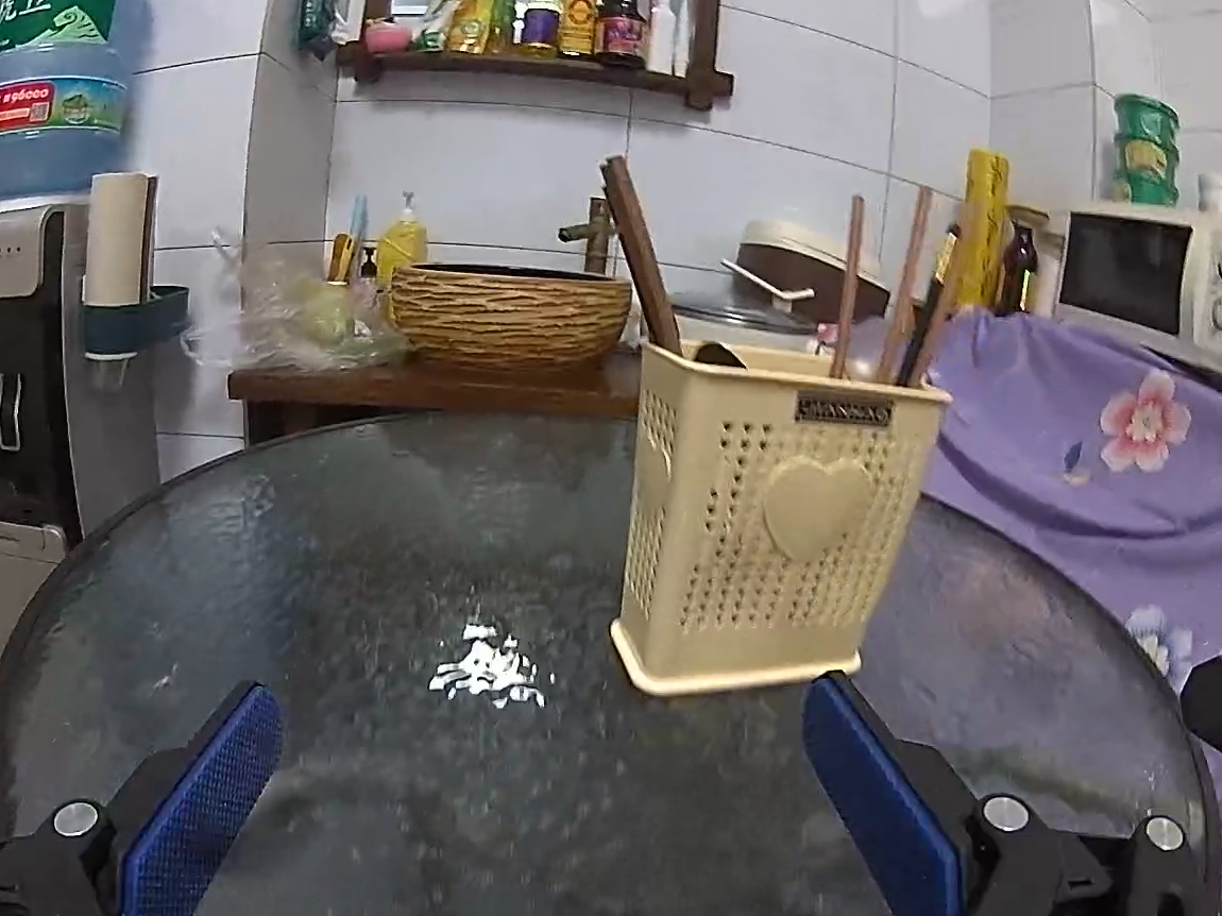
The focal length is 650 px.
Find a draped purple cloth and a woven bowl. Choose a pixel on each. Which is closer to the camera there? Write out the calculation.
Draped purple cloth: at (1050, 433), depth ≈ 77.0 cm
Woven bowl: at (459, 312), depth ≈ 87.2 cm
Compare the depths: 77.0 < 87.2
Closer: draped purple cloth
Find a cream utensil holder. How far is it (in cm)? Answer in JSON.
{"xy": [778, 480], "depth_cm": 25.8}
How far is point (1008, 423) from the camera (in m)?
0.813
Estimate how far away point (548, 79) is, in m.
1.103
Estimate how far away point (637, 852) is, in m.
0.209
